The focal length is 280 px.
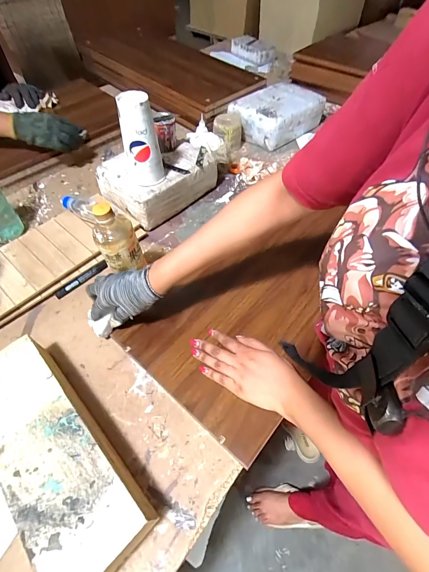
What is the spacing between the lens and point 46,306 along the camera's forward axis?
0.60m

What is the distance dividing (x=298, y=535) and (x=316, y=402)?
0.99 m

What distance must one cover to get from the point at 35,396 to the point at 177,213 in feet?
1.73

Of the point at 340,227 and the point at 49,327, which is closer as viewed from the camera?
the point at 340,227

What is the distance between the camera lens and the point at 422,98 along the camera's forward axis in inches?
7.75

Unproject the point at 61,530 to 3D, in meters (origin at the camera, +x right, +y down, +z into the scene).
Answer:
(-0.166, 0.266, 0.309)

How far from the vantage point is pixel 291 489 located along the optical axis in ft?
3.46

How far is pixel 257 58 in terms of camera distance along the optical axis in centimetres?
133.6

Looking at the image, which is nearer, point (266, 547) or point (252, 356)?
point (252, 356)

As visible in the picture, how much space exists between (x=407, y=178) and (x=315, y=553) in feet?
4.24

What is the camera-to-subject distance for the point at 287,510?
1.00 meters

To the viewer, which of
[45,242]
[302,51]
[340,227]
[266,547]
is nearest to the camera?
[340,227]

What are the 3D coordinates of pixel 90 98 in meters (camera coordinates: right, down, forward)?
(-0.440, -0.665, 1.010)

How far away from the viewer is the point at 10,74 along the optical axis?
3.239 ft

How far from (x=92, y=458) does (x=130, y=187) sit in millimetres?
558

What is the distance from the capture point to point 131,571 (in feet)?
1.11

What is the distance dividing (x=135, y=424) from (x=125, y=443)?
1.10 inches

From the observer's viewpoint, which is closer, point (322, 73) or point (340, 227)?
point (340, 227)

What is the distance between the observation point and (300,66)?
1105 mm

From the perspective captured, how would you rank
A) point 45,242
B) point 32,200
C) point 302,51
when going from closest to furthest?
point 45,242 → point 32,200 → point 302,51

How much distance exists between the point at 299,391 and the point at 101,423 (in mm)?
303

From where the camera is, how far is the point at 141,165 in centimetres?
63.8

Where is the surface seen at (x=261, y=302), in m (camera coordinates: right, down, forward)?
(0.092, 0.032, 0.557)
